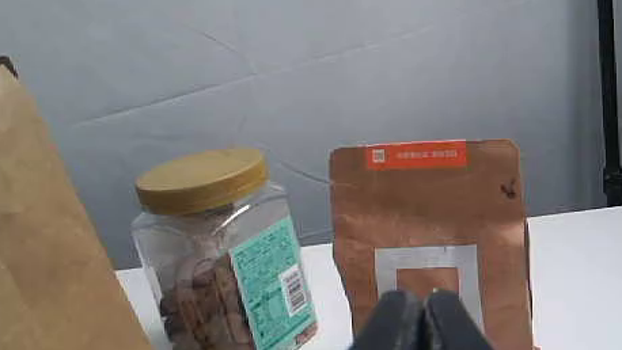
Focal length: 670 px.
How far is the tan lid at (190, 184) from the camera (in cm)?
47.7
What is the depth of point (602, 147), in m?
0.974
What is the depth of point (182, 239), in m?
0.499
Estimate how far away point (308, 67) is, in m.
0.957
